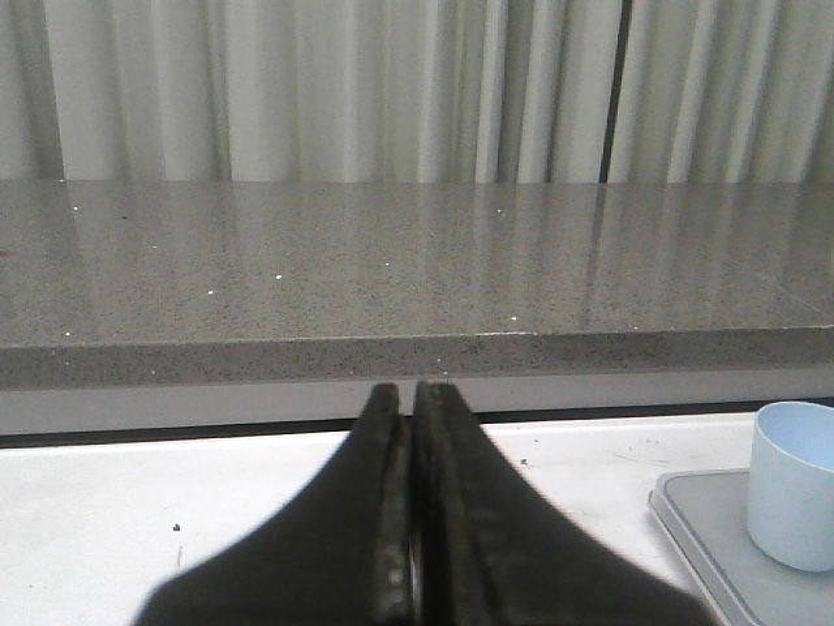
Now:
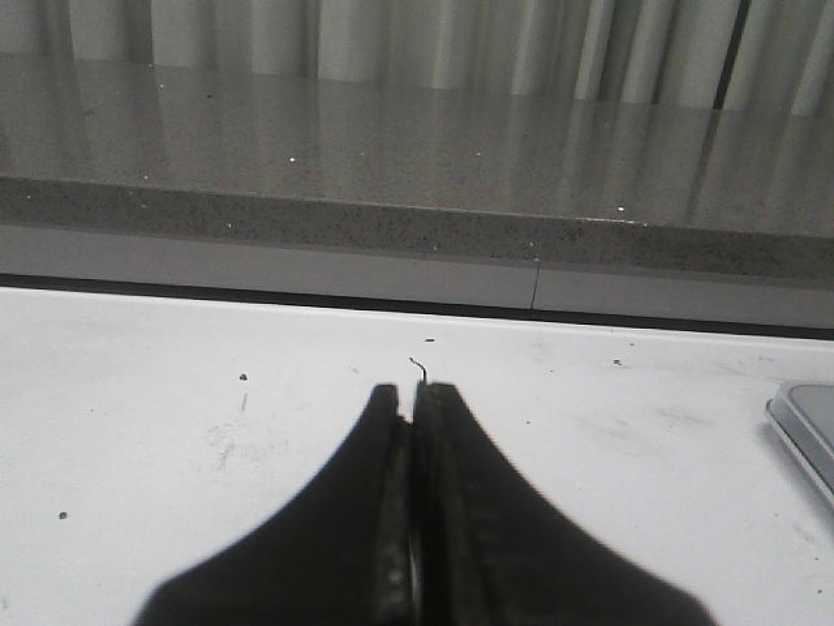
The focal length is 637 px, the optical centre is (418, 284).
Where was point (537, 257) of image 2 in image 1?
[445, 370]
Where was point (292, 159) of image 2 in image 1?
[211, 292]
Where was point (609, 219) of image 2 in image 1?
[504, 332]
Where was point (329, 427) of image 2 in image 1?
hidden
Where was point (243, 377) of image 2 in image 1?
[176, 528]
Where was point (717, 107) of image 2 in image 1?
[602, 180]
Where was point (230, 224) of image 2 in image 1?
[153, 371]
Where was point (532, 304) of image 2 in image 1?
hidden
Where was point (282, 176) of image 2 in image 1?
[201, 315]
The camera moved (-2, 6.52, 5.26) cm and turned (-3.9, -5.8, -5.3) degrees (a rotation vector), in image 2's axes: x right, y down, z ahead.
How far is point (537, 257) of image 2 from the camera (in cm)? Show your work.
Same point in image 1: (445, 370)
Lens distortion: small
Without the rotation = (445, 370) rotated by (3.9, 5.8, 5.3) degrees = (504, 332)
Parallax in y = 332 - 257 = 75 px
Pixels from centre = 332 - 284 = 48 px
Depth = (focal length * move down - pixels from centre * move ahead) / parallax = (637 * 6.52 - 48 * 5.26) / 75 = (4153.24 - 252.48) / 75 = 3900.76 / 75 = 52.0 cm
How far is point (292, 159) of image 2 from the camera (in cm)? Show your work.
Same point in image 1: (211, 292)
Lens distortion: small
Without the rotation = (211, 292) rotated by (3.9, 5.8, 5.3) degrees = (282, 233)
Parallax in y = 233 - 159 = 74 px
Pixels from centre = 233 - 284 = -51 px
Depth = (focal length * move down - pixels from centre * move ahead) / parallax = (637 * 6.52 - (-51) * 5.26) / 74 = (4153.24 - (-268.26)) / 74 = 4421.5 / 74 = 59.8 cm
